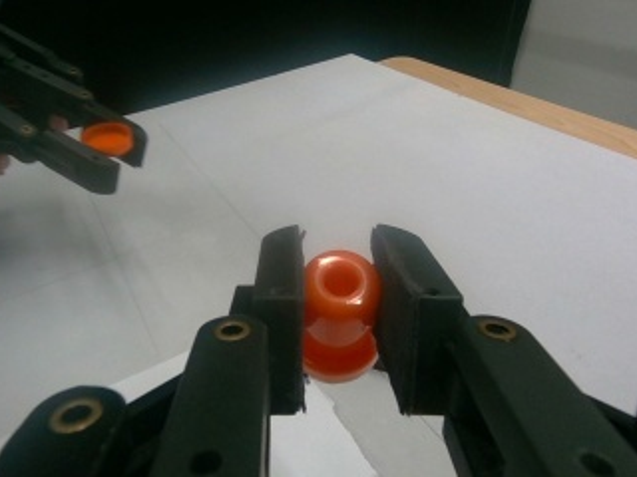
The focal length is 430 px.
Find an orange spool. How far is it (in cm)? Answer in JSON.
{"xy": [343, 279], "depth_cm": 9.6}
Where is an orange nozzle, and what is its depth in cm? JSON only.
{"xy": [108, 136], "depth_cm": 23.7}
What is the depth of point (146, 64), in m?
0.61
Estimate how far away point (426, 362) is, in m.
0.08
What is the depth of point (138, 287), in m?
0.28
